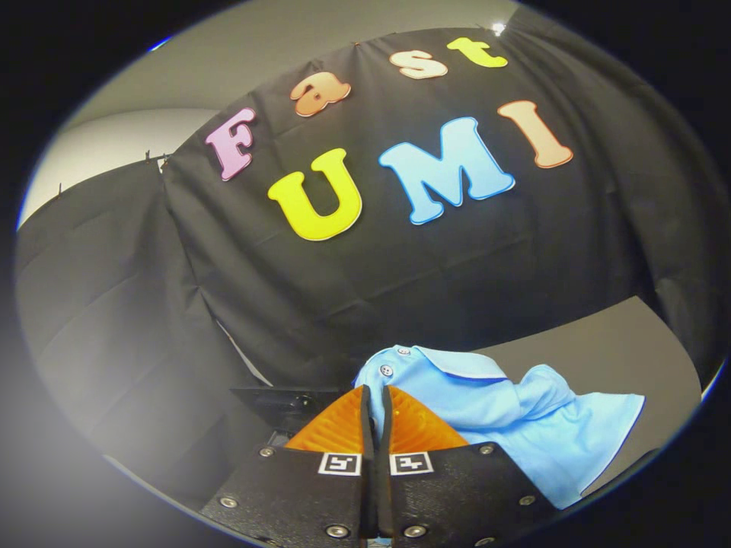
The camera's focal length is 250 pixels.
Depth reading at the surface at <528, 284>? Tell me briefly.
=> Depth: 73.1 centimeters.
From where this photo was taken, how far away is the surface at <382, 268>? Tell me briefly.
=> Roughly 86.0 centimeters from the viewpoint.
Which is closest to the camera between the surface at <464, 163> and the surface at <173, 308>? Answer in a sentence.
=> Pretty sure it's the surface at <464, 163>.
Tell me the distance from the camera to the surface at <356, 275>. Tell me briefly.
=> 88.6 centimeters, roughly.
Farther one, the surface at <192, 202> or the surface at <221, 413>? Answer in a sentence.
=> That's the surface at <192, 202>.
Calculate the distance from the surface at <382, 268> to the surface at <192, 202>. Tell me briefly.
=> 92.2 centimeters or so.
